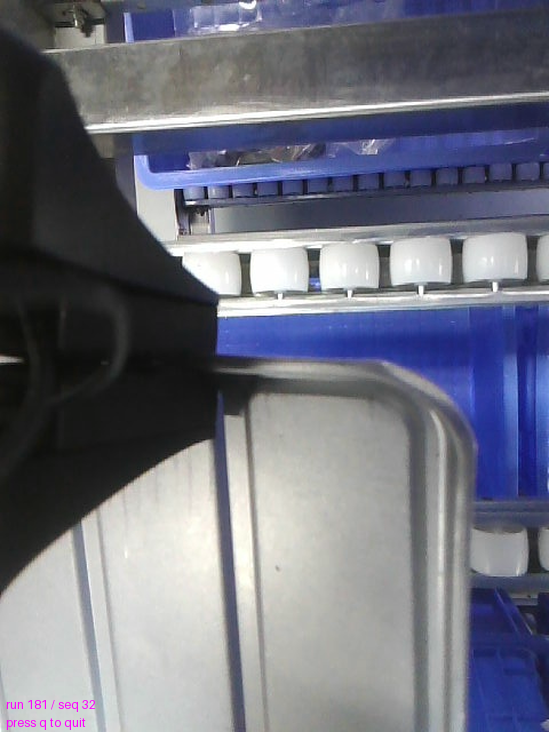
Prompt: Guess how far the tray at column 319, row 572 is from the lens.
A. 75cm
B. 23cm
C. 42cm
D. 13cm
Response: D.

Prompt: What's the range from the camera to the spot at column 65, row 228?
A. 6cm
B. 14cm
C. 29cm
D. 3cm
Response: A.

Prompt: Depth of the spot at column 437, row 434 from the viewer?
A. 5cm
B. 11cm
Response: B.

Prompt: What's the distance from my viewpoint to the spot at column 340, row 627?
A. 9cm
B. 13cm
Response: B.

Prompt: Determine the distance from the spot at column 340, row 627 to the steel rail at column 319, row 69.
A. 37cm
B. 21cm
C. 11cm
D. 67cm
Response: B.

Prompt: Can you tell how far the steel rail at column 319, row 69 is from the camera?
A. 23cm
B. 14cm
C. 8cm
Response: A.

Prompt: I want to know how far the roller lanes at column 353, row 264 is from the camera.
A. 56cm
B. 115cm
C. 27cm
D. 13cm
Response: C.

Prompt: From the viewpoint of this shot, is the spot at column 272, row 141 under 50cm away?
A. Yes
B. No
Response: A.

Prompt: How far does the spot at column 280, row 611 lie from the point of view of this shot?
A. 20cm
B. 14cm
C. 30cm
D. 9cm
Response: B.

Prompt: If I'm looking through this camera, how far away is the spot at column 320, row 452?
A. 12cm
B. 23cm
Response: A.

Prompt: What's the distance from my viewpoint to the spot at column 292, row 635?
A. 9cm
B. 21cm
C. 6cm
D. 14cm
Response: D.

